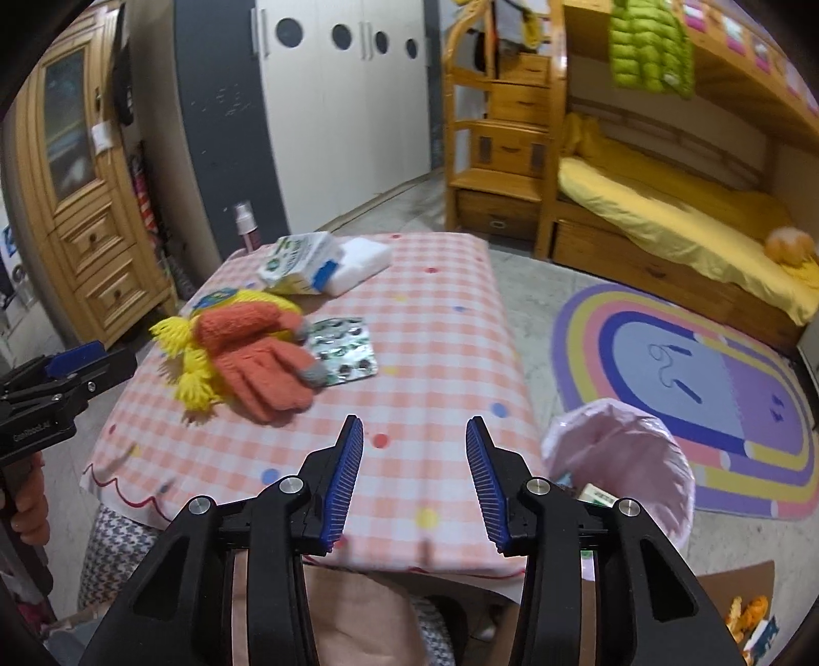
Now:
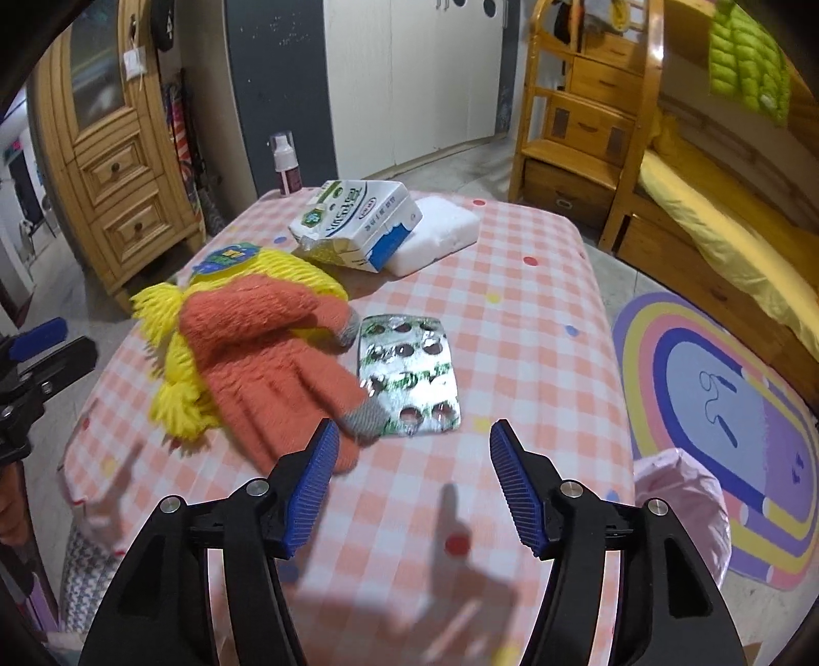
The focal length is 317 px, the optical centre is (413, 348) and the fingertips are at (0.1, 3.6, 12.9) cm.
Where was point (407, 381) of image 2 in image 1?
[341, 351]
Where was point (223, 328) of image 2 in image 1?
[226, 328]
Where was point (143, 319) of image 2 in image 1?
[161, 341]
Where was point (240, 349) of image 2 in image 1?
[236, 344]
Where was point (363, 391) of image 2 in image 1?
[313, 358]
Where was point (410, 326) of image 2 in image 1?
[342, 322]
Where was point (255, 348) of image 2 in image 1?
[244, 343]
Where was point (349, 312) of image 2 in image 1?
[302, 321]
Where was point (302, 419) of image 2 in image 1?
[277, 376]
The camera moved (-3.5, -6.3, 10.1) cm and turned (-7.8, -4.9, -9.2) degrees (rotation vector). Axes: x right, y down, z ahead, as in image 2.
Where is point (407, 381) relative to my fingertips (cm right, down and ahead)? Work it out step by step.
Match in image 1: (341, 351)
Lens distortion: small
Corrected for the turn = (341, 351) rotated by (7.8, 4.9, 9.2) degrees = (372, 299)
Shift in y = 299 − 381 = -82 px
Pixels from centre = 299 − 348 = -49 px
Depth = (focal length × move down − pixels from centre × move ahead) ÷ shift = (317 × (-6.3) − (-49) × 10.1) ÷ (-82) = (-1997.1 − (-494.9)) ÷ (-82) = -1502.2 ÷ (-82) = 18.3 cm
Right of the camera = (x − centre x) × depth ÷ focal length = (407 − 413) × 18.3 ÷ 317 = -0.3 cm
Down from the camera = (y − centre y) × depth ÷ focal length = (381 − 348) × 18.3 ÷ 317 = 1.9 cm
From the fingertips = (right, down, depth) − fingertips = (-0.3, 1.9, 18.3) − (0.1, 3.6, 12.9) = (-0.4, -1.7, 5.4) cm
Between the fingers? no
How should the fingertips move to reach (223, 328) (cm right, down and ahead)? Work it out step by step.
Match in image 1: (226, 328)
Lens distortion: too large to triangulate
Estimated depth ≈ 14.1 cm
Right of the camera ≈ -9.8 cm
Down from the camera ≈ -1.0 cm
From the fingertips = (right, down, depth) − fingertips = (-9.8, -1.0, 14.1) − (0.1, 3.6, 12.9) = (-9.9, -4.6, 1.2) cm
Between the fingers? no
